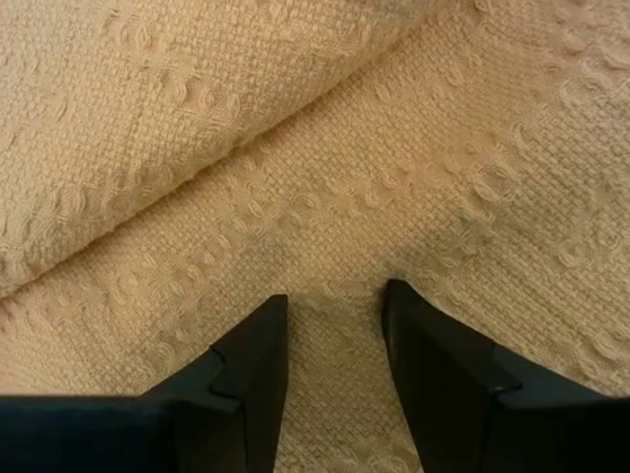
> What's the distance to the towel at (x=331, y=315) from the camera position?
It's 10.2 centimetres away.
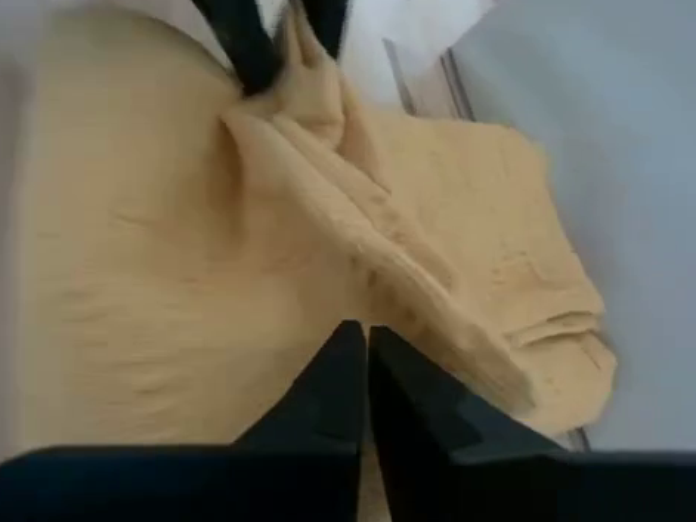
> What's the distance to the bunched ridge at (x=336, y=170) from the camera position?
It's 14.7 centimetres away.
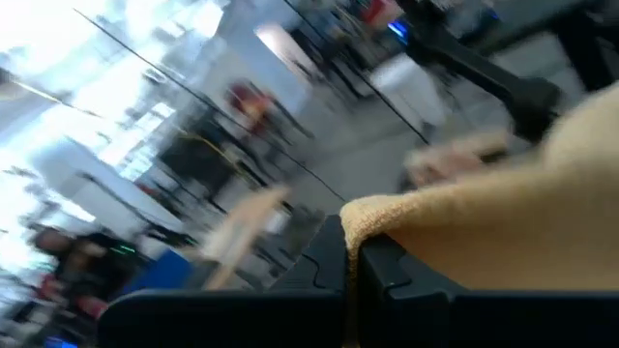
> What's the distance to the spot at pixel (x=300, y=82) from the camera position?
It's 431.1 centimetres away.
